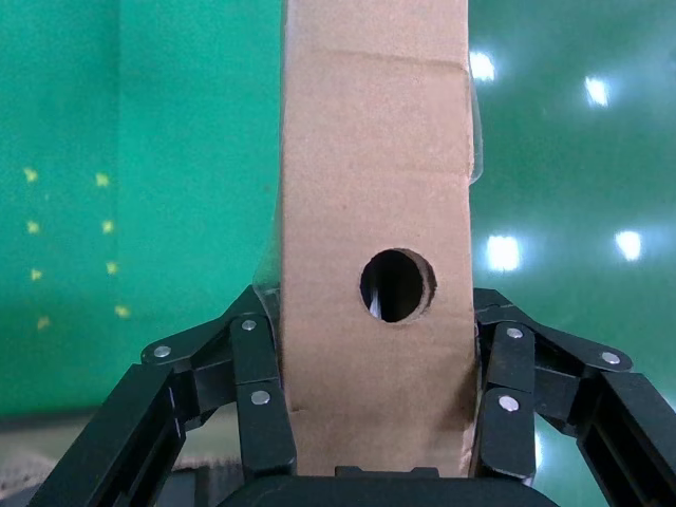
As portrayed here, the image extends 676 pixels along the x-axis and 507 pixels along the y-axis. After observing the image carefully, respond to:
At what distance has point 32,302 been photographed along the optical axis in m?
0.49

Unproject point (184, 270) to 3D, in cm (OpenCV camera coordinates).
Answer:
(-18.0, 2.1, 54.0)

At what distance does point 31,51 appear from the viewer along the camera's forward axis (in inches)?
20.42

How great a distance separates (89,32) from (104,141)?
136 mm

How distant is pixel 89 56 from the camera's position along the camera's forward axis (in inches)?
21.26

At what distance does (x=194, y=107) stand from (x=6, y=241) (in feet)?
0.85

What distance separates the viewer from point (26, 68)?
0.51 metres

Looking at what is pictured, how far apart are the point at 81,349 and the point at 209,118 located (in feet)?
1.01

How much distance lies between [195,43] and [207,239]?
0.833 ft

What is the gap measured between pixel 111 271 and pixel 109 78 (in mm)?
230

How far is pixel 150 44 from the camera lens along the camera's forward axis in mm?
567

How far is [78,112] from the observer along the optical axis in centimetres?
52.6

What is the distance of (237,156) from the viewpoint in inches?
22.91

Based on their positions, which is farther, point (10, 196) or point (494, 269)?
point (494, 269)

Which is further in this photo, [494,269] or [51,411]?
[494,269]

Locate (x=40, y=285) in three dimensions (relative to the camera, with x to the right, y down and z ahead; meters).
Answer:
(-0.320, 0.035, 0.491)

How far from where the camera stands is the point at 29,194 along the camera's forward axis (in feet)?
1.63

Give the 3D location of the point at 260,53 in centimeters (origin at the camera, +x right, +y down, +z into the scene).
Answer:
(-10.4, -26.7, 61.6)

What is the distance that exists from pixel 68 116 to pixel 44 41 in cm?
9.3

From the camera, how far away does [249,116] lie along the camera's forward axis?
595 mm

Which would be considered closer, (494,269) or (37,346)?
(37,346)
